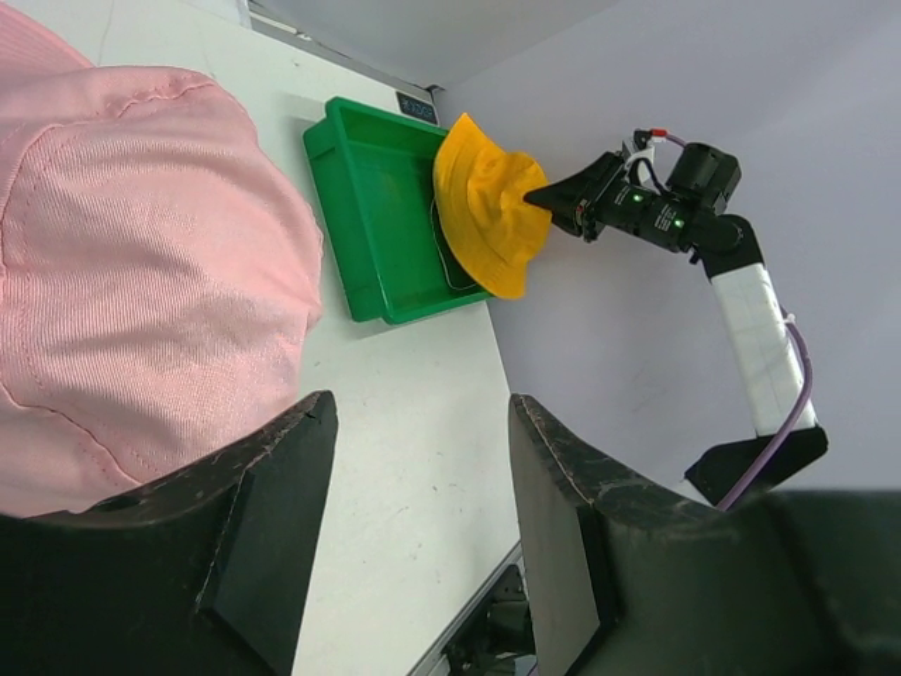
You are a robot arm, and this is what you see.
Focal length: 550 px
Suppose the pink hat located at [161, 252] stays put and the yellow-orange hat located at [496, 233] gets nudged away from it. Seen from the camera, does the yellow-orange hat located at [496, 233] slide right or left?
Right

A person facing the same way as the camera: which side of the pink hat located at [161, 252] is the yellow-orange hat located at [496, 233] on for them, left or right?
Right

